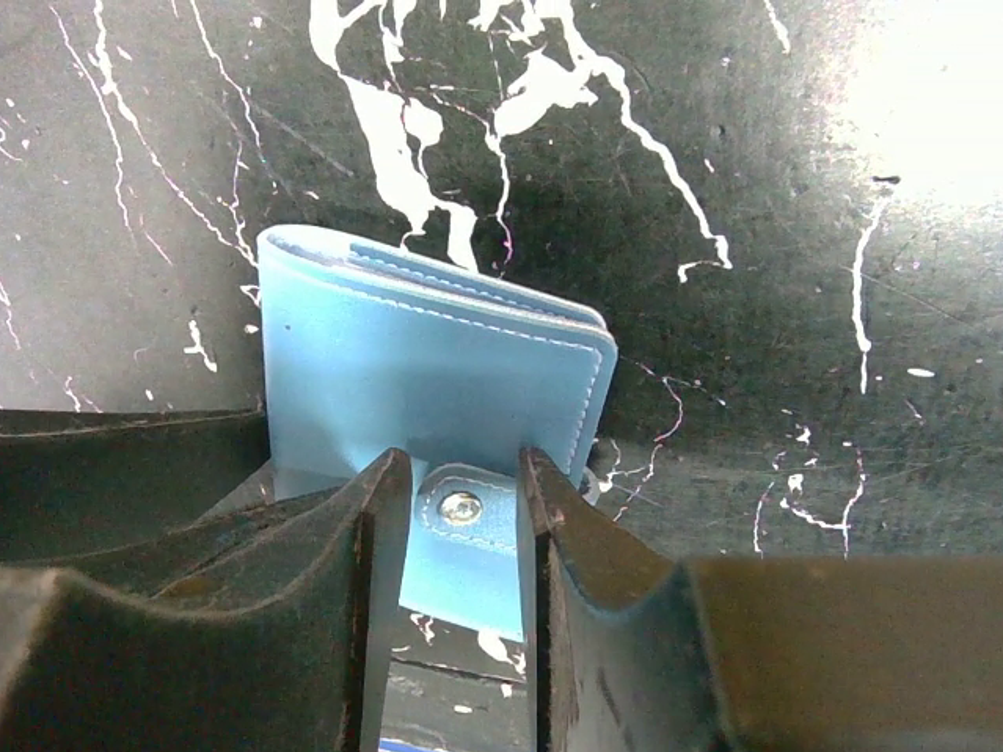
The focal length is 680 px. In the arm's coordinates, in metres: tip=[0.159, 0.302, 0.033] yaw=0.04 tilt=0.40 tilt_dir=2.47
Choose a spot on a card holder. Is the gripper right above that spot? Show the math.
Card holder: at (426, 361)
Spot straight below the gripper: (458, 464)
Offset right in the image ~ -0.008 m
Offset up in the image ~ 0.024 m
Image right, in the arm's axes = (cos(yaw), sin(yaw)) = (cos(0.04), sin(0.04)) = (0.999, 0.040)
Image up, in the arm's axes = (-sin(yaw), cos(yaw)) = (-0.040, 0.999)
Move = offset right * image right + offset up * image up = -0.008 * (0.999, 0.040) + 0.024 * (-0.040, 0.999) = (-0.009, 0.024) m
Target = tip + move = (0.159, 0.302) + (-0.009, 0.024) = (0.150, 0.326) m
Distance to move = sqrt((-0.009)**2 + 0.024**2) = 0.026 m
Lined up (within 0.02 m)? 0.026 >= 0.02, so no
